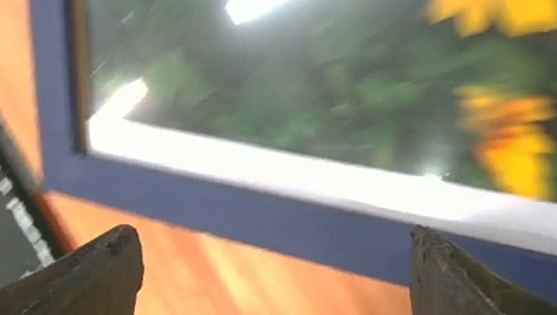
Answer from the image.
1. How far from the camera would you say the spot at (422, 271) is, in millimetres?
The camera is 125 mm from the spot at (422, 271).
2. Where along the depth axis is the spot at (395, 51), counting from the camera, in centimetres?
It's roughly 18.4 cm from the lens.
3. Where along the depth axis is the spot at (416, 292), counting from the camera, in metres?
Depth: 0.135 m.
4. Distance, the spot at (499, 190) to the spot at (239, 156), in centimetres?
It's about 9.4 cm.
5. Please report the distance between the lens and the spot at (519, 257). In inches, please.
About 7.0 in.
